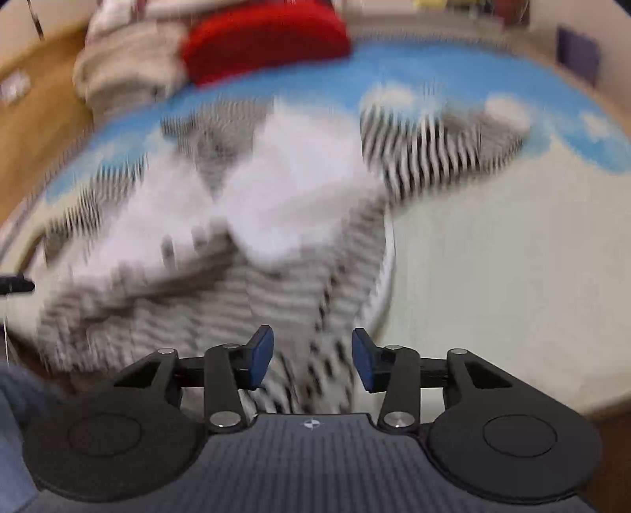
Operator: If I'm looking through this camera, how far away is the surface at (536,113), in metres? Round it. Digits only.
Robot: 0.52
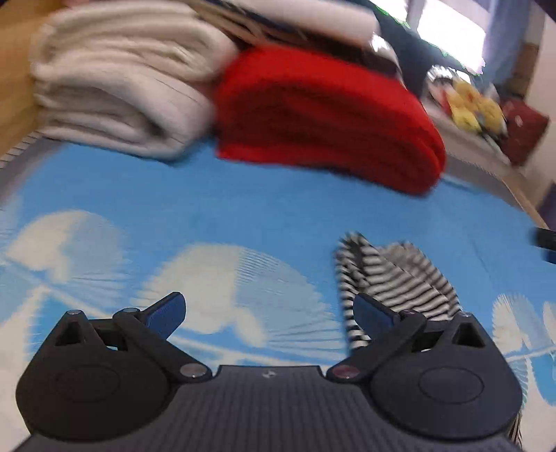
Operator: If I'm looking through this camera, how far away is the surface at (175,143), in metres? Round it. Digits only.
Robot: 0.49
